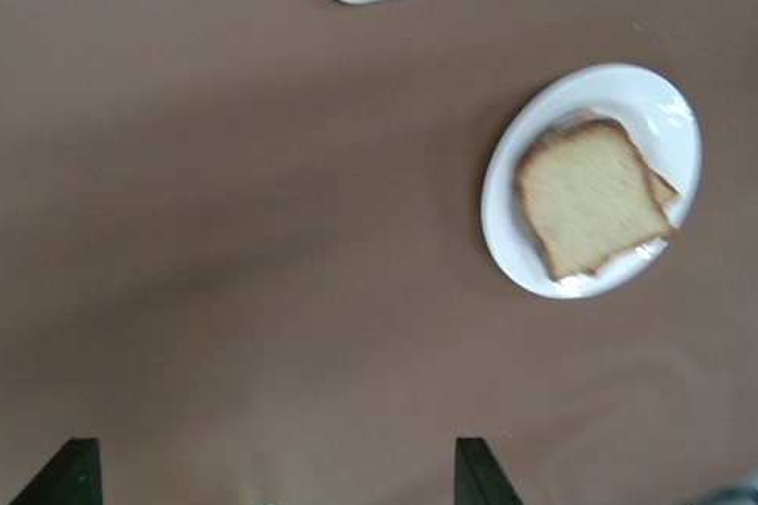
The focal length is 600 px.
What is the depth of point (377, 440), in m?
0.63
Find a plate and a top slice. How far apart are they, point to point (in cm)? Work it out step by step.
Plate: pixel (631, 93), depth ≈ 52.2 cm
Top slice: pixel (589, 208), depth ≈ 52.2 cm
Offset across the image ≈ 10.7 cm
Depth offset = 52.2 − 52.2 = 0.0 cm
Total distance = √(offset across the image² + depth offset²) = √(10.7² + 0.0²) = 10.7 cm
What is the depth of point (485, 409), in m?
0.65
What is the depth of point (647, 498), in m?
0.78
